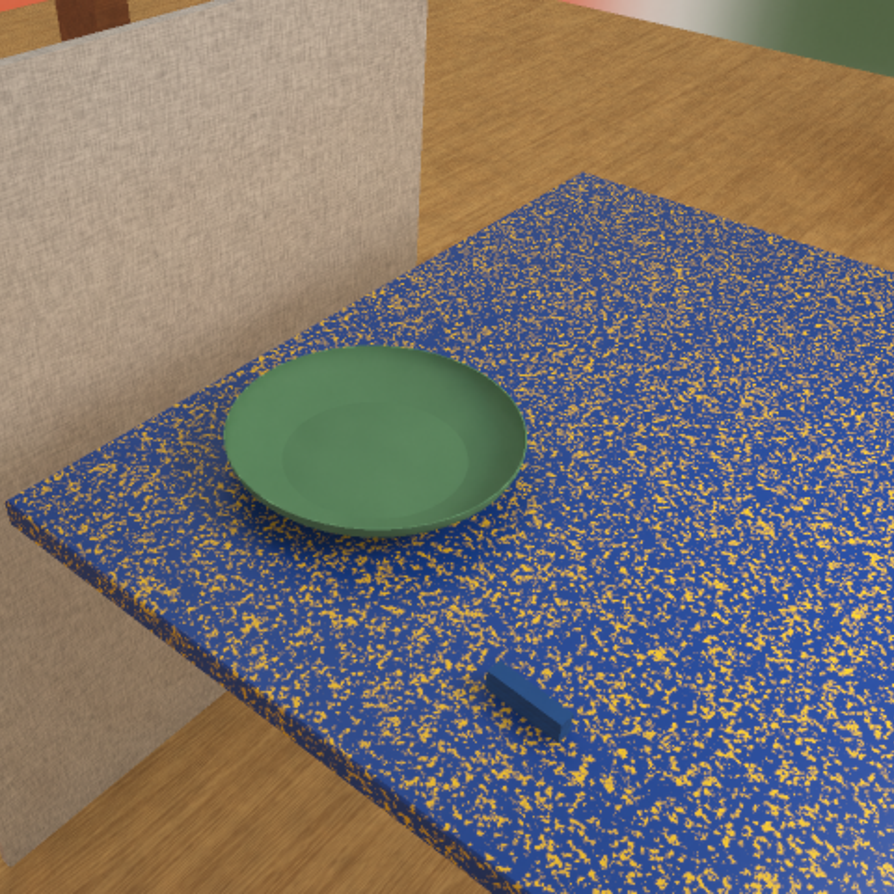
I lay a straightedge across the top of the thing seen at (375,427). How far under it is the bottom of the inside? about 3 cm
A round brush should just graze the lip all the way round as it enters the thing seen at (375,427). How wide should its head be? about 27 cm
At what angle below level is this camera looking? about 38 degrees
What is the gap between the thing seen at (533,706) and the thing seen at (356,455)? about 14 cm
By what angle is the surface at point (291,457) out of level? about 1 degree
